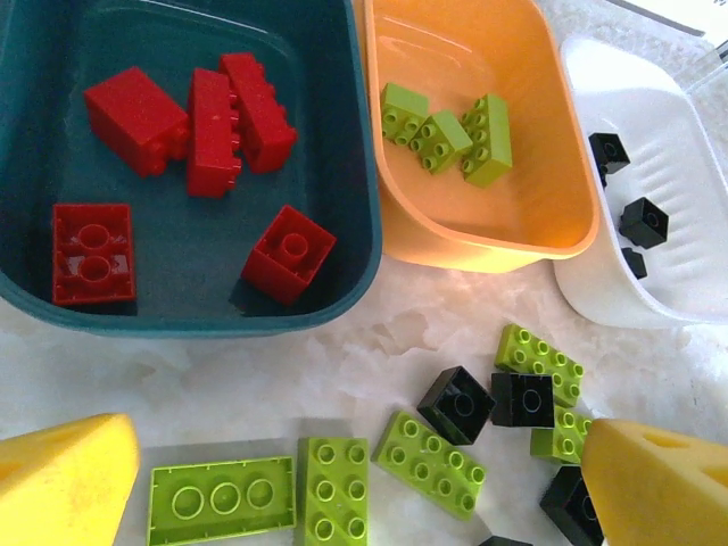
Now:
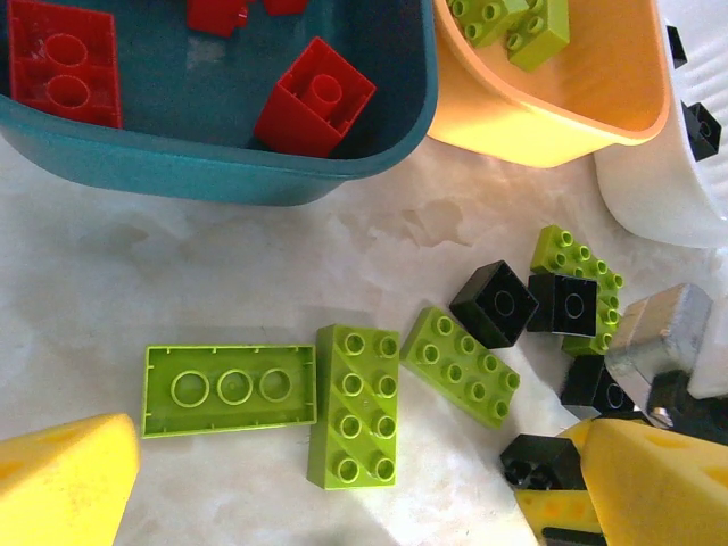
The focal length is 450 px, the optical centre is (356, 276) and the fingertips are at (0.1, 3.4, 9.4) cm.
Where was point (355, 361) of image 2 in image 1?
[328, 469]
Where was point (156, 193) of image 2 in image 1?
[162, 338]
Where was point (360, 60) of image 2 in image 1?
[324, 211]
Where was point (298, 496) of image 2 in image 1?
out of view
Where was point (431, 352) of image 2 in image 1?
[399, 453]
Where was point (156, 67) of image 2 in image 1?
[163, 230]
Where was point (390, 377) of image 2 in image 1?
[359, 481]
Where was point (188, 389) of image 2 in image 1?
[186, 503]
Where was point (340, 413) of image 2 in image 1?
[316, 517]
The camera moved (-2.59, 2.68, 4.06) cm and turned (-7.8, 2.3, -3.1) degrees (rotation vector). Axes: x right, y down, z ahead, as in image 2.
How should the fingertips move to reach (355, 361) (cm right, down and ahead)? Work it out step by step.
In image 1: (328, 469)
Lens distortion: small
With the camera's turn undone = (328, 469) rotated by (7.8, -2.3, 3.1) degrees = (303, 398)
Parallax in x = 303 - 355 = -52 px
Pixels from centre = 303 - 356 = -53 px
Depth = (focal length * move right - pixels from centre * move ahead) / parallax = (450 * (-2.59) - (-53) * 4.06) / (-52) = (-1165.5 - (-215.18)) / (-52) = -950.32 / (-52) = 18.3 cm
Right of the camera = (x - centre x) * depth / focal length = (355 - 356) * 18.3 / 450 = 0.0 cm
Down from the camera = (y - centre y) * depth / focal length = (361 - 276) * 18.3 / 450 = 3.5 cm
From the fingertips = (right, down, depth) - fingertips = (0.0, 3.5, 18.3) - (0.1, 3.4, 9.4) = (-0.1, 0.1, 8.9) cm
Would the fingertips close on that exact spot? no
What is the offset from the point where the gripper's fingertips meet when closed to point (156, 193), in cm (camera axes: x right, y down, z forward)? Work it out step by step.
In image 1: (162, 338)
Lens distortion: small
With the camera's turn undone = (162, 338) rotated by (7.8, -2.3, 3.1) degrees = (140, 266)
Parallax in y = 266 - 193 = 73 px
Pixels from centre = 266 - 276 = -10 px
Depth = (focal length * move down - pixels from centre * move ahead) / parallax = (450 * 2.68 - (-10) * 4.06) / 73 = (1206 - (-40.6)) / 73 = 1246.6 / 73 = 17.1 cm
Right of the camera = (x - centre x) * depth / focal length = (156 - 356) * 17.1 / 450 = -7.6 cm
Down from the camera = (y - centre y) * depth / focal length = (193 - 276) * 17.1 / 450 = -3.2 cm
From the fingertips = (right, down, depth) - fingertips = (-7.6, -3.2, 17.1) - (0.1, 3.4, 9.4) = (-7.7, -6.6, 7.7) cm
Would the fingertips close on that exact spot? no
